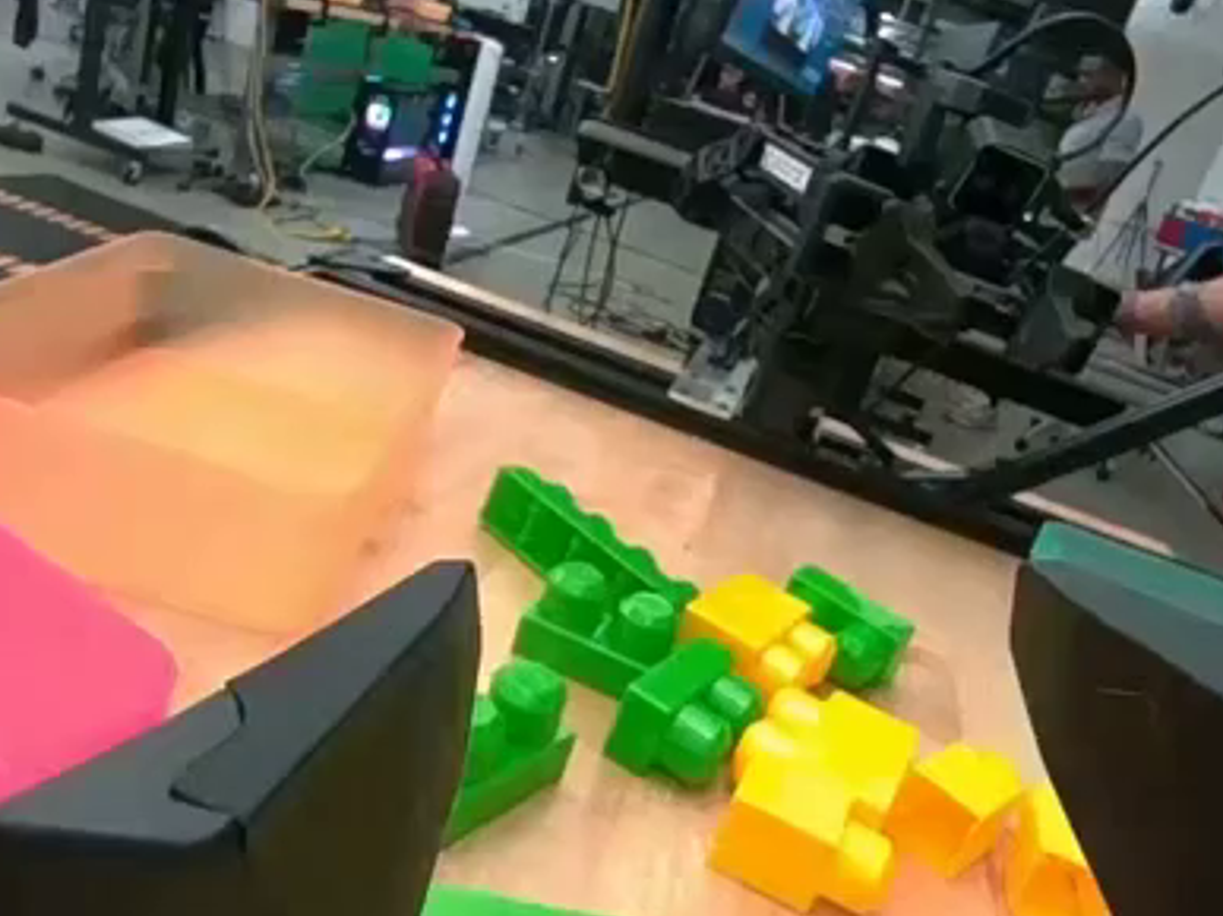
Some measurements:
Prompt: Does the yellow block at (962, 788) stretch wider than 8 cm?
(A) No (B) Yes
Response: A

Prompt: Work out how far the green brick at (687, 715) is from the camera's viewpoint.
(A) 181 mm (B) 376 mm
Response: B

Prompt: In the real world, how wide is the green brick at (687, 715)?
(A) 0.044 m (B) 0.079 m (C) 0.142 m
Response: A

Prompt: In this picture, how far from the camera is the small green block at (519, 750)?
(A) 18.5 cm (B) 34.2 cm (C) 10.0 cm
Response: B

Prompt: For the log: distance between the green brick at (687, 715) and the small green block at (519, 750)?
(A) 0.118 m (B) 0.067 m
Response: B

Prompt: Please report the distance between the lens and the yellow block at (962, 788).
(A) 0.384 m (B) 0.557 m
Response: A

